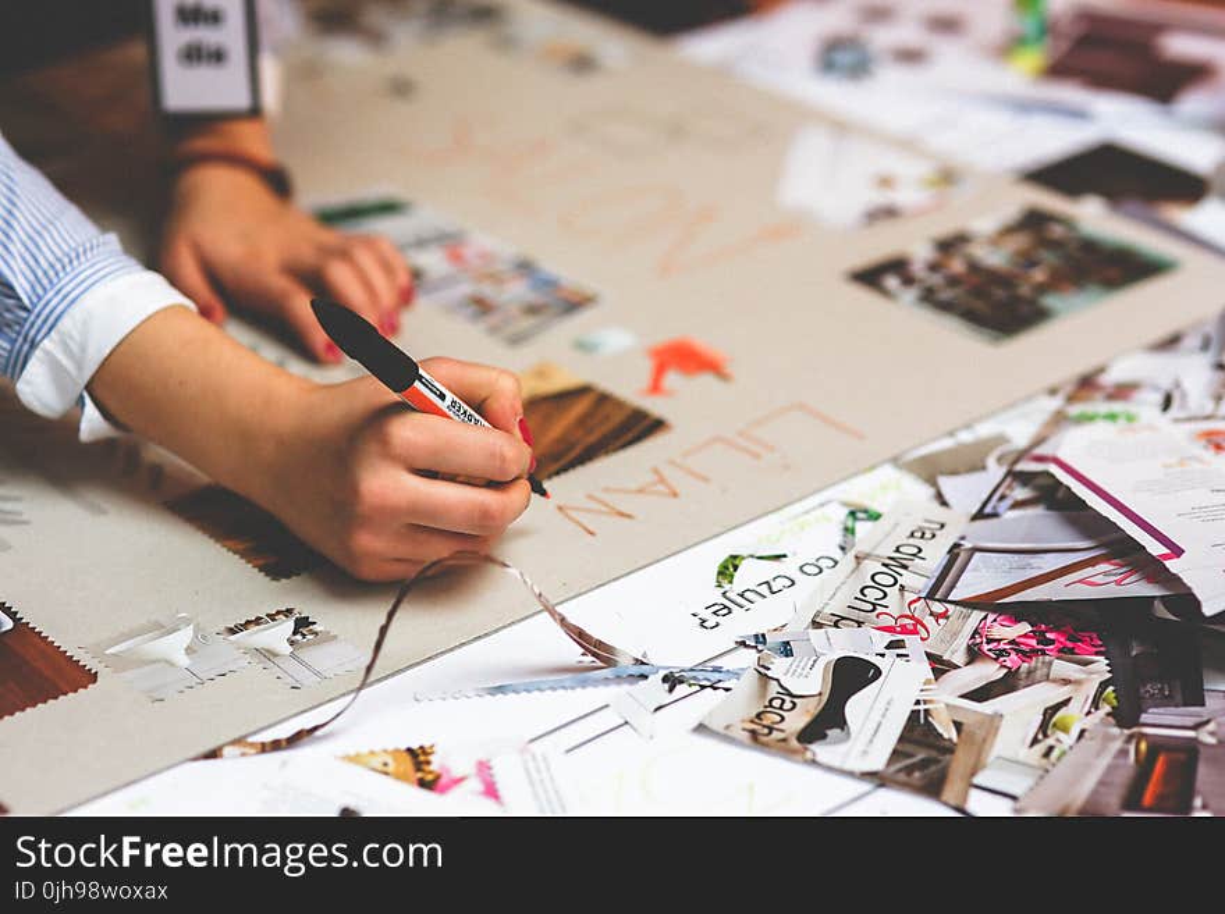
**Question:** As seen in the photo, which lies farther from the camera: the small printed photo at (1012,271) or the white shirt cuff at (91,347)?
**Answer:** The small printed photo is farther.

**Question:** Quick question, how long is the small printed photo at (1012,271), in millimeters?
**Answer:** close to 171 mm

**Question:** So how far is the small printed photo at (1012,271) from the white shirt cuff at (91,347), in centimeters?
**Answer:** Around 49.1 cm, point to point.

